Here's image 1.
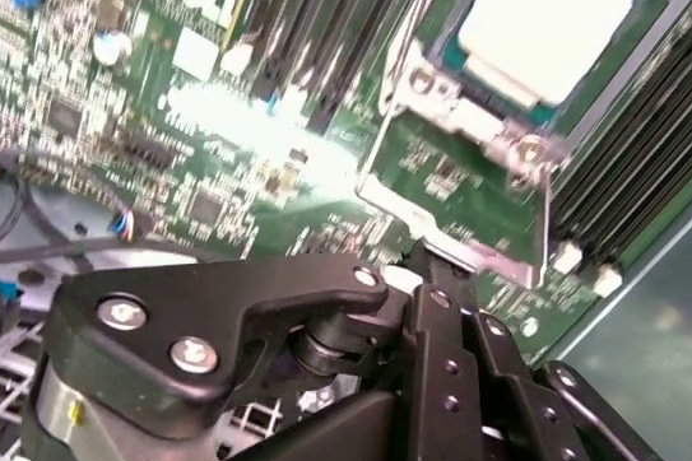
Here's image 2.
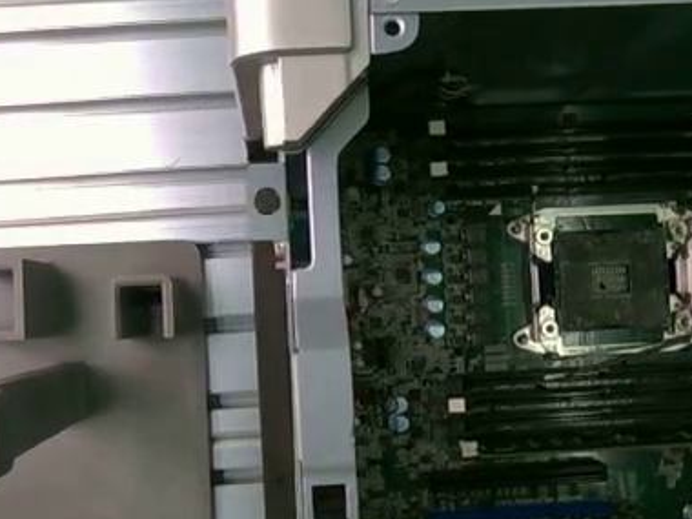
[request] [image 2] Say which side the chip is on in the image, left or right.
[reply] right
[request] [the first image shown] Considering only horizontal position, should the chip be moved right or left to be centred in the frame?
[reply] right
